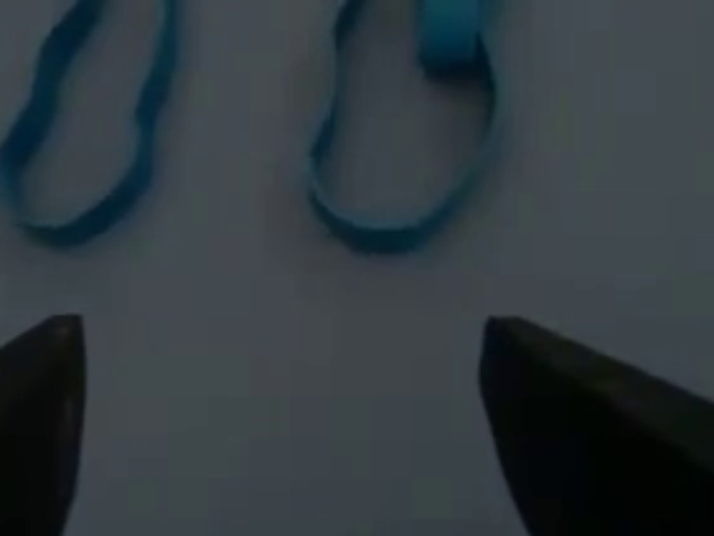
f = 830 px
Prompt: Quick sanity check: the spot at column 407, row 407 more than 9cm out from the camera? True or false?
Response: True.

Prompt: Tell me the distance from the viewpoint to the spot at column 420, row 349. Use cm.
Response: About 23.0cm.

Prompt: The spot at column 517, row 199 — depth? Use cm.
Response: About 24.5cm.

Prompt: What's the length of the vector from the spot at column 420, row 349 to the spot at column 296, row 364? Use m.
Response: About 0.034m.

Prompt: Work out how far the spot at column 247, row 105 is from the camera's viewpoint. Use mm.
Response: About 262mm.

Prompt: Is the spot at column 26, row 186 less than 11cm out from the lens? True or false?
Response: False.

